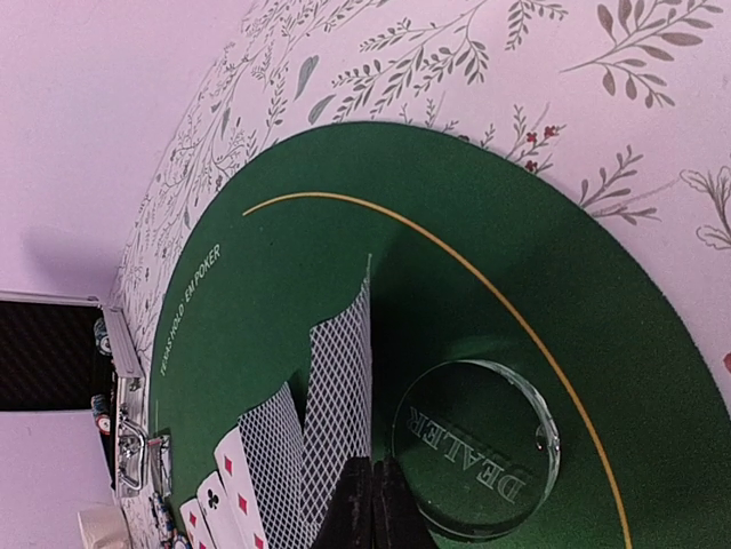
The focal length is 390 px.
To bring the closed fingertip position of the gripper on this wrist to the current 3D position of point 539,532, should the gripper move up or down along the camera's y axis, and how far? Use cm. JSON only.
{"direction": "down", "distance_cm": 2.6}

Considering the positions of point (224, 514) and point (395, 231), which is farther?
point (224, 514)

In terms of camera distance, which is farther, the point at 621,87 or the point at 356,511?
the point at 621,87

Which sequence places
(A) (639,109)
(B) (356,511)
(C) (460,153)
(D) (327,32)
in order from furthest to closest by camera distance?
(D) (327,32), (C) (460,153), (A) (639,109), (B) (356,511)

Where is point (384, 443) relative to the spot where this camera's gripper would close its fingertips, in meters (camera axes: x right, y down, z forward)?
(0.005, 0.012, 0.043)

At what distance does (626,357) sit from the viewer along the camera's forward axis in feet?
0.281

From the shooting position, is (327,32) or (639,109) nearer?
(639,109)

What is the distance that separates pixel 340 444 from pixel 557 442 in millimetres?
78

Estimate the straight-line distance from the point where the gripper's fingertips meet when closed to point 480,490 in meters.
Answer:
0.038

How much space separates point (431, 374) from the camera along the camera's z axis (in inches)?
4.91

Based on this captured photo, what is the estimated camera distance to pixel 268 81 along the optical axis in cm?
25.5

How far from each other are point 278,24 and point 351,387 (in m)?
0.281

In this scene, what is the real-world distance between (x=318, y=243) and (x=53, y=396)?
61.4 cm

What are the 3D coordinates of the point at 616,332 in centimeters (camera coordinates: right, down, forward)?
(6.6, 1.6, 8.9)

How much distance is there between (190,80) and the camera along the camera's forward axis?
37.5 cm

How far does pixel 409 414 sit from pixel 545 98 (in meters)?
0.116

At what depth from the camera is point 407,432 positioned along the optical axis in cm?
12.5

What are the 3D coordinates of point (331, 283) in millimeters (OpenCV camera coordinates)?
(-16, 5, 171)

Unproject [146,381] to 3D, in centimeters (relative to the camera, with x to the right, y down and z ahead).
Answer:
(-25.3, 12.5, 38.6)

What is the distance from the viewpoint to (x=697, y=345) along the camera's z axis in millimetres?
73

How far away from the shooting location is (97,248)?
53.2 centimetres

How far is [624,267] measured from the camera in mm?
89

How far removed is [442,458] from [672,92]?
0.134 metres

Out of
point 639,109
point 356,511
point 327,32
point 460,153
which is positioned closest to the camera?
point 356,511

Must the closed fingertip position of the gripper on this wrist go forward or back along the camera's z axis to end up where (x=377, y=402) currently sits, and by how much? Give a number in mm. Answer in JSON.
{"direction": "forward", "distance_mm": 49}

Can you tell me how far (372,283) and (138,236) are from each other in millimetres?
465

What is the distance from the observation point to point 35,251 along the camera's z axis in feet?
1.546
